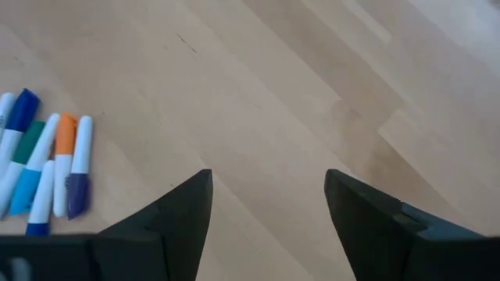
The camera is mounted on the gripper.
1. Measuring the smooth white dry-erase marker seen at (26, 184)'s sideways offset from the gripper along the camera's left-to-right axis, is it positive or negative?
negative
2. In the camera image, if the gripper moves a little to the left, is it moving away from or toward the purple-capped marker seen at (79, 183)?
toward
3. Suppose the smooth white dry-erase marker seen at (26, 184) is slid to the left in the camera's view while the gripper stays still. Relative to the gripper, is the smooth white dry-erase marker seen at (26, 184) moving toward it or away from it?
away from it
4. Is there more horizontal room between the blue-capped white marker seen at (21, 115) and the left edge of the photo than between it and the right edge?
no
